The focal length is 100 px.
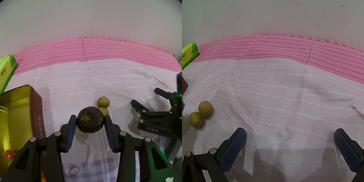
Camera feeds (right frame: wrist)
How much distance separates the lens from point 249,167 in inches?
3.42

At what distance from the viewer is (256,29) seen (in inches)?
11.85

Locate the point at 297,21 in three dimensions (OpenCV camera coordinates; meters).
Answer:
(0.060, -0.201, 0.244)

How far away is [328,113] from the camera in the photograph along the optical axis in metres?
0.11

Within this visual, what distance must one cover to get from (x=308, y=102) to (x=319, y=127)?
0.04 m

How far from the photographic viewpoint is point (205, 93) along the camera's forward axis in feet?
0.55

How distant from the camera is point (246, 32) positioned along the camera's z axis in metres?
0.32

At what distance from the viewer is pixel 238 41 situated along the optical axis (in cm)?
30.1

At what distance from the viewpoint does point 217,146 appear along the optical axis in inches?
4.16

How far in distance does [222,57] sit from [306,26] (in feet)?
0.80

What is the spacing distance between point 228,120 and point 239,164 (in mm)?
60

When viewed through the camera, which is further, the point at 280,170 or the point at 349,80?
the point at 349,80

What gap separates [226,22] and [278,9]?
0.664ft

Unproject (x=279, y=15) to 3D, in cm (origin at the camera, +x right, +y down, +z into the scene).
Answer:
(0.7, -22.3, 24.7)

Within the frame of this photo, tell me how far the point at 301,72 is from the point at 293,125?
0.283 feet

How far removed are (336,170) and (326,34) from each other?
1.018 feet

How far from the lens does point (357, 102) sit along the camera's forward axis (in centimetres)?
10.6

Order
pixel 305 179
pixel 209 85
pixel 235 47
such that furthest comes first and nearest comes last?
1. pixel 235 47
2. pixel 209 85
3. pixel 305 179

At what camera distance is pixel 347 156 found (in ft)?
0.19

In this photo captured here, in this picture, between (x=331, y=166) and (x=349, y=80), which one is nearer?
(x=331, y=166)

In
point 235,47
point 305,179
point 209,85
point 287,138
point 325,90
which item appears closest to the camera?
point 305,179

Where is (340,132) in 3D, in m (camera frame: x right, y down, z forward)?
(0.063, 0.040, 0.079)

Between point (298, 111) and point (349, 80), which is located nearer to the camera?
point (298, 111)
